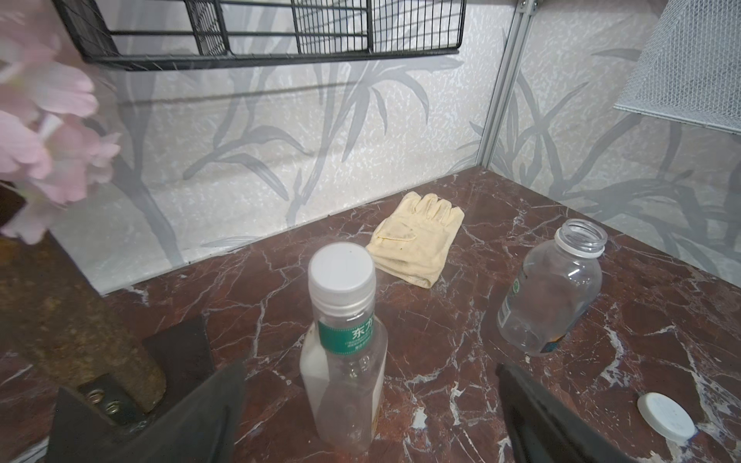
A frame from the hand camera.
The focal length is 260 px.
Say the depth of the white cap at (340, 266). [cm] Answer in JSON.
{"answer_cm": 15.2}

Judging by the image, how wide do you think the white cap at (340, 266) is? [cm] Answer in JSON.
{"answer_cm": 3.7}

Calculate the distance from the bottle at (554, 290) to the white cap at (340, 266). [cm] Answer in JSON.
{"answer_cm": 24.8}

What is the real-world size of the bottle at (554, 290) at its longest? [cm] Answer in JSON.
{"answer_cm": 16.3}

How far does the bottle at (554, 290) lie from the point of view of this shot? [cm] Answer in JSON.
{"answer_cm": 27.4}

